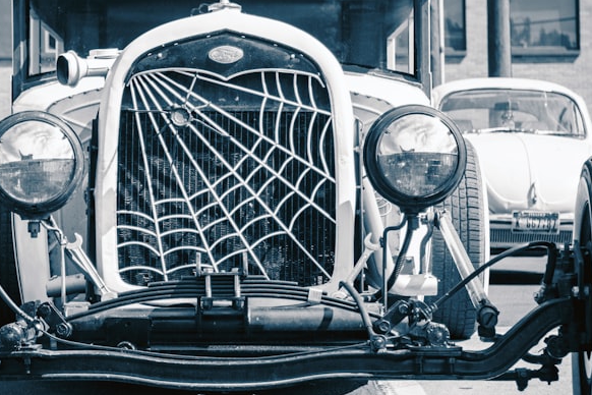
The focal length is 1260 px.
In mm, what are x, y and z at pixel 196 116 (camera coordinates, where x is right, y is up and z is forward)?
(-365, 298, 4632)

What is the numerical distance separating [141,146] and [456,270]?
60.4 inches

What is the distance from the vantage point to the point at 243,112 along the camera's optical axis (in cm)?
465

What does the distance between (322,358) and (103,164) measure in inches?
51.2

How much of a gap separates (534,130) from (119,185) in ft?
25.8

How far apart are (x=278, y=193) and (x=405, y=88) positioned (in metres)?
1.40

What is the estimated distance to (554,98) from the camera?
40.4ft

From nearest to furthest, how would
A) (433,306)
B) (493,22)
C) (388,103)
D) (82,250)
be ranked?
1. (433,306)
2. (82,250)
3. (388,103)
4. (493,22)

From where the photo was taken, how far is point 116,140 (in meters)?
4.55

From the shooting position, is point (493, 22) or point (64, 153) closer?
point (64, 153)

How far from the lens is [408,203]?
3819 mm

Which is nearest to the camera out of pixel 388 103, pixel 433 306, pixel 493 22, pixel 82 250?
pixel 433 306

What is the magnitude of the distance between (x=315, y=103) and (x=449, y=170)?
3.12ft

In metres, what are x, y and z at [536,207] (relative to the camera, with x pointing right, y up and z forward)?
(2.00, -0.08, 10.65)

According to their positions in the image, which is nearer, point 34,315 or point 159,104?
point 34,315

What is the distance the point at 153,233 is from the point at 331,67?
89 centimetres

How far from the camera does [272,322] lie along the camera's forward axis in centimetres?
395

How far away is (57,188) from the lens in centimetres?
384

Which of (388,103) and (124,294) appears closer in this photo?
(124,294)

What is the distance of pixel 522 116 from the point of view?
479 inches

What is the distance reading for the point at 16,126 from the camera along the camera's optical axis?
387 cm

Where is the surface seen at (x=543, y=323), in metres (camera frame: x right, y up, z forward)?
(0.73, -0.37, 3.78)

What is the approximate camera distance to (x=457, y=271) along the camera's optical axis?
17.6 feet
